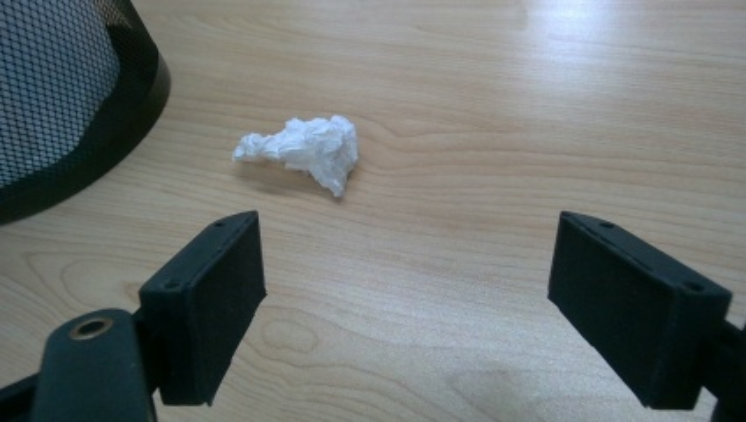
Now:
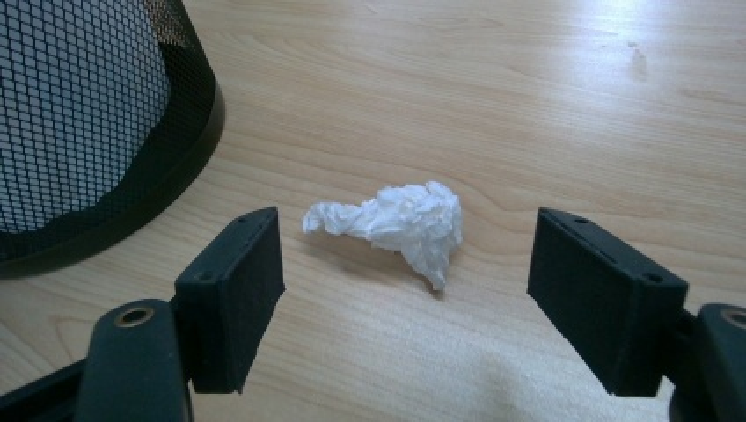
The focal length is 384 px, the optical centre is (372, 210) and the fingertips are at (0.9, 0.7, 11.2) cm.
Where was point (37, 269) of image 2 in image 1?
[7, 218]
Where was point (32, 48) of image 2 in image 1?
out of view
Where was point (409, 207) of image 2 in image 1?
[309, 131]
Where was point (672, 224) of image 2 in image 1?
[529, 135]
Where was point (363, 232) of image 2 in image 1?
[273, 152]
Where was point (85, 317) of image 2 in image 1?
[53, 250]
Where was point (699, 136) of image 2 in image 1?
[559, 69]
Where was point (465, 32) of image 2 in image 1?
[381, 1]
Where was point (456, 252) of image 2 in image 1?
[355, 169]
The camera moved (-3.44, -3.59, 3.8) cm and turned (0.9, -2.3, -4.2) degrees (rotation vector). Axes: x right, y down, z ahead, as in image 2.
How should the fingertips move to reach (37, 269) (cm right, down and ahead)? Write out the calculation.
Same point in image 1: (7, 218)
Lens distortion: small
With the camera's turn undone = (7, 218) rotated by (-0.9, 2.3, 4.2) degrees = (35, 198)
Disparity in y = 198 − 269 = -71 px
Pixels from centre = 198 − 210 = -12 px
Depth = (focal length × move down − pixels from centre × move ahead) ÷ disparity = (384 × (-3.59) − (-12) × 3.8) ÷ (-71) = (-1378.56 − (-45.6)) ÷ (-71) = -1332.96 ÷ (-71) = 18.8 cm
Right of the camera ≈ -16.6 cm
Down from the camera ≈ 2.9 cm
Offset = (right, down, depth) − fingertips = (-16.6, 2.9, 18.8) − (0.9, 0.7, 11.2) = (-17.5, 2.2, 7.6) cm
Is that point where the fingertips would close? no
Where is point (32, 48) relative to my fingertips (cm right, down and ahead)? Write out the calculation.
Same point in image 1: out of view, so can't triangulate
Depth ≈ 16.0 cm
Right of the camera = (x − centre x) × depth ÷ focal length = (32 − 372) × 16.0 ÷ 384 = -14.2 cm
Down from the camera = (y − centre y) × depth ÷ focal length = (48 − 210) × 16.0 ÷ 384 = -6.8 cm
Offset = (right, down, depth) − fingertips = (-14.2, -6.8, 16.0) − (0.9, 0.7, 11.2) = (-15.1, -7.5, 4.8) cm
Is that point where the fingertips would close? no
